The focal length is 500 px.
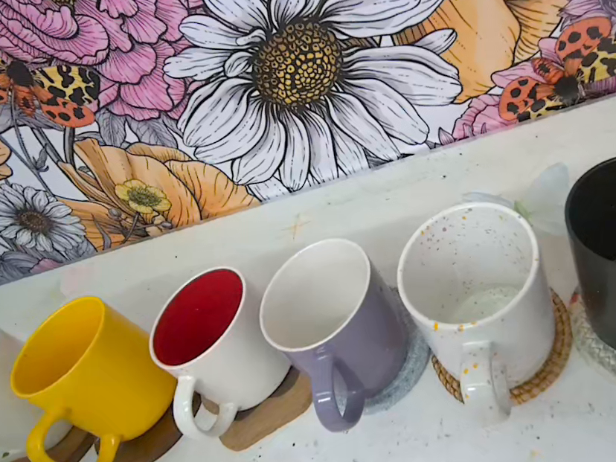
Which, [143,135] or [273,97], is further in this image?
[143,135]

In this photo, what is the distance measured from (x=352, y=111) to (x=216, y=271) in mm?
221

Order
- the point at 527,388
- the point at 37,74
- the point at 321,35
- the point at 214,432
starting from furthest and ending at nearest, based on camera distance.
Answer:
the point at 37,74 > the point at 321,35 > the point at 214,432 > the point at 527,388

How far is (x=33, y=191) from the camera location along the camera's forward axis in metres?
0.731

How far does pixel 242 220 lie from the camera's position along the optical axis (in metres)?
0.633

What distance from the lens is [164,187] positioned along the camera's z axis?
0.686 metres

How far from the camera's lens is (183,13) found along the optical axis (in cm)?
50.7

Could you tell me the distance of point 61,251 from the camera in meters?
0.817

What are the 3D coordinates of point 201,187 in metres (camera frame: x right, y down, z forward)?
(-0.124, -0.051, 0.674)

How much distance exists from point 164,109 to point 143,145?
0.065 meters

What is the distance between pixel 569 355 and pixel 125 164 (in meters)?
0.546

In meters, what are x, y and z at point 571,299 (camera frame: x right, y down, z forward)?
(0.197, 0.049, 0.343)

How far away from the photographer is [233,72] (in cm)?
54.4

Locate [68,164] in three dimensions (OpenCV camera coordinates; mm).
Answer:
(-276, -76, 684)

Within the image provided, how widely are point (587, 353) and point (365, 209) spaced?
0.892ft

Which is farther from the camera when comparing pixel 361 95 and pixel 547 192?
pixel 361 95

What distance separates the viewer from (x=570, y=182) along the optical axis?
40.8 centimetres

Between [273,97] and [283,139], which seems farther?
[283,139]

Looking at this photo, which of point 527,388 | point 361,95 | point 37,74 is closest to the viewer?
point 527,388

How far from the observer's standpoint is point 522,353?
11.31 inches

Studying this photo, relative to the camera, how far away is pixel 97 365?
1.408ft

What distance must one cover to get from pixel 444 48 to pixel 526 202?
167 mm

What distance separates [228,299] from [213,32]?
0.803ft
